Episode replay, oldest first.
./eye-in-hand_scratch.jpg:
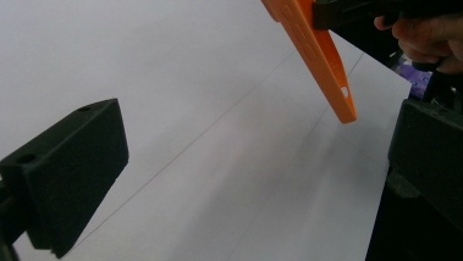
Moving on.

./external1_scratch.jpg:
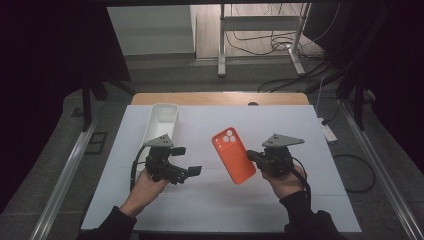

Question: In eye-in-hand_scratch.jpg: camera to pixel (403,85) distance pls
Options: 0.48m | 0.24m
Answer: 0.48m

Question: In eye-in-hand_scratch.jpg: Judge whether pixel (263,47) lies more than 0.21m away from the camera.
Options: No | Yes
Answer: Yes

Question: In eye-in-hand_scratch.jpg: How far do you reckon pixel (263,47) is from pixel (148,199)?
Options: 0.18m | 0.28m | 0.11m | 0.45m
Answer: 0.28m

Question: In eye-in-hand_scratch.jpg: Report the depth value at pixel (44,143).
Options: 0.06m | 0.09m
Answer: 0.06m

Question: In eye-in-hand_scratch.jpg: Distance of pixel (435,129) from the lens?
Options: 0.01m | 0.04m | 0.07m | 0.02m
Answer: 0.07m

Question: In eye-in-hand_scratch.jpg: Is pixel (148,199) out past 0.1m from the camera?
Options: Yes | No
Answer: Yes

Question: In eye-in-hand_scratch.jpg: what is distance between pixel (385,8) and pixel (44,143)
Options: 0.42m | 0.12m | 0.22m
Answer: 0.22m

